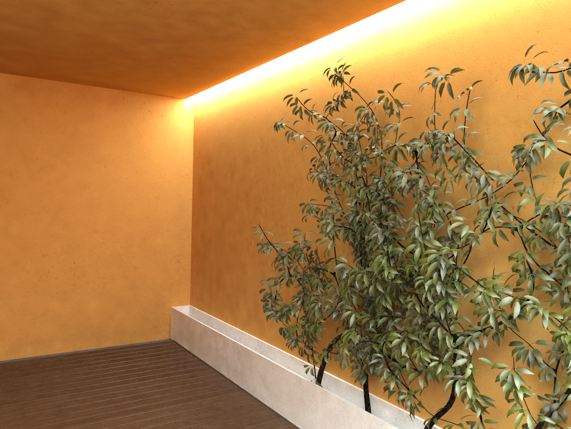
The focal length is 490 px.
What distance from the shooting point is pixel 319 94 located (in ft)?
13.2

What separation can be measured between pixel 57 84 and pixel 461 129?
451 centimetres

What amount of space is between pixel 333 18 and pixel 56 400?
3777 mm

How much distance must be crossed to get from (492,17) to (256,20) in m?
1.57

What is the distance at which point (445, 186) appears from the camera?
104 inches

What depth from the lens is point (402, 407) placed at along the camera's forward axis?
3.23 m

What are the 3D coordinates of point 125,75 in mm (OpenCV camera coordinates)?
(-1654, -1430, 5102)

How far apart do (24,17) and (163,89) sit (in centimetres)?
223

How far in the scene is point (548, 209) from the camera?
2271 mm

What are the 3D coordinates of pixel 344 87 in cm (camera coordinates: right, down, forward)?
(45, -97, 377)

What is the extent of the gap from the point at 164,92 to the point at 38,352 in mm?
3228

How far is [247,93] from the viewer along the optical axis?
5.08m

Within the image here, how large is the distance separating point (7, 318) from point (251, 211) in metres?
2.83

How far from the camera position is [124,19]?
3524 millimetres

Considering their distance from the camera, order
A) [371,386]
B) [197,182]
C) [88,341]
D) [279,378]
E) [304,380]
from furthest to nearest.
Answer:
[197,182] → [88,341] → [279,378] → [304,380] → [371,386]

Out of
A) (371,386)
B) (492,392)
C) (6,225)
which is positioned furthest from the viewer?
(6,225)

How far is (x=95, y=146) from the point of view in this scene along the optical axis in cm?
564

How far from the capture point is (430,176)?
10.0 ft

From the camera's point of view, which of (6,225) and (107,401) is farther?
(6,225)

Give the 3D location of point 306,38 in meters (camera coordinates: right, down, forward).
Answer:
(0.17, -1.36, 3.83)

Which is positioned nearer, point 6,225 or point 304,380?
point 304,380

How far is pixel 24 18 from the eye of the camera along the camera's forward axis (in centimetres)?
355

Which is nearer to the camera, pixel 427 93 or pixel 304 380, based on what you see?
pixel 427 93
